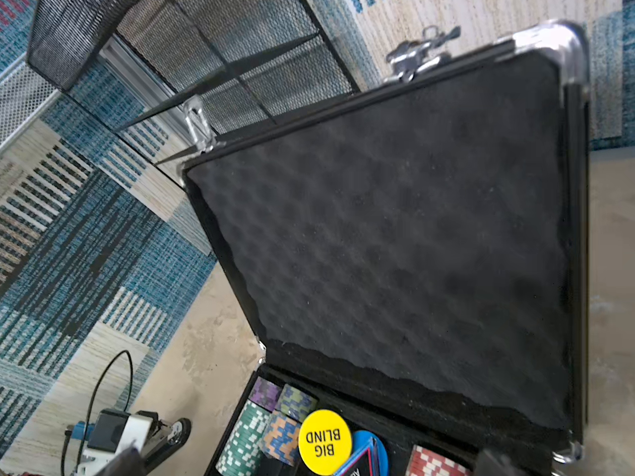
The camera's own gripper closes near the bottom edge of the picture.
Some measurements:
Prompt: Give the distance from the end effector fingertips to the silver latch @ <411, 60>. Use inches. Digits only.
Response: 6.2

Prompt: How far in front of the end effector tip, along its axis, is the chrome corner cap @ <556, 37>? Use inches. Digits only.
Response: 3.1

Prompt: Quick one: in the hand's frame, is the chrome corner cap @ <556, 37> up or down from the tool line, and how far? Use inches.
Response: 4.1 up

Prompt: Quick one: lateral offset from the jaws to the chrome corner cap @ <556, 37>? Use inches.
Response: 3.3 to the right

